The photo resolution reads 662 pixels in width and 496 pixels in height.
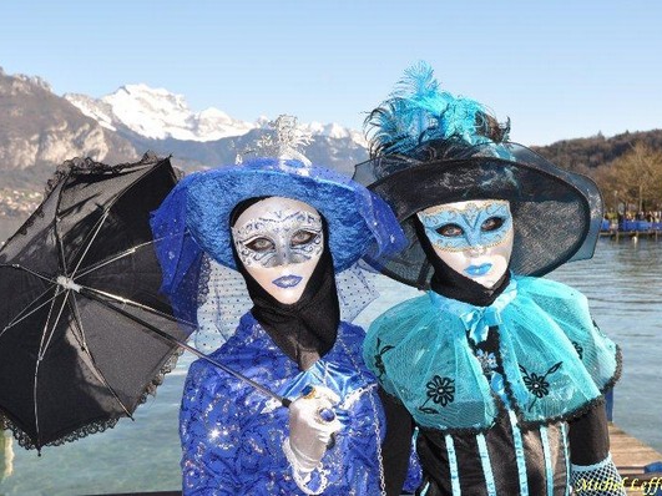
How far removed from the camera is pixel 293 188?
2.42 m

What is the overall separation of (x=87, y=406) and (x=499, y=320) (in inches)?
72.7

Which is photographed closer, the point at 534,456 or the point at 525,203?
the point at 534,456

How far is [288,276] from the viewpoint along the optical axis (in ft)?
7.92

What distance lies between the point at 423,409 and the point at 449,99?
1.07 meters

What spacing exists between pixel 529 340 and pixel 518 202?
0.58 meters

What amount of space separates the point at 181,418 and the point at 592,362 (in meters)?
1.33

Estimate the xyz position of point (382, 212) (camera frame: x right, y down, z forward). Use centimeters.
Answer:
(17, -12, 245)

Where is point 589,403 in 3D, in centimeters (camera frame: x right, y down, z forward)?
(78, 47, 224)

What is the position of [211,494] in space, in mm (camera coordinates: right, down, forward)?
(-372, 765, 2291)

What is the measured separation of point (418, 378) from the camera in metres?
2.30

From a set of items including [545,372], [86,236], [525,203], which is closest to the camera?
[545,372]

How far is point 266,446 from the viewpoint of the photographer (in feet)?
7.68

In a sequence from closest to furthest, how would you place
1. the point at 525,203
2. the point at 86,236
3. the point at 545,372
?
the point at 545,372 → the point at 525,203 → the point at 86,236

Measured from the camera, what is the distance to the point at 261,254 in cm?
244

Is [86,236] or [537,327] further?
[86,236]

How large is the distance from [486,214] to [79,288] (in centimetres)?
172

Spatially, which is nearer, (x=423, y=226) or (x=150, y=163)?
(x=423, y=226)

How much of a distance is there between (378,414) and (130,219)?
4.82ft

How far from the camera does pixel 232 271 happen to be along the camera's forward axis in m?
2.80

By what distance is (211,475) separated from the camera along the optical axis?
7.64ft

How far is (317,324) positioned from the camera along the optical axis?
97.0 inches

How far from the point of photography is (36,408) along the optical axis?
3.13 m
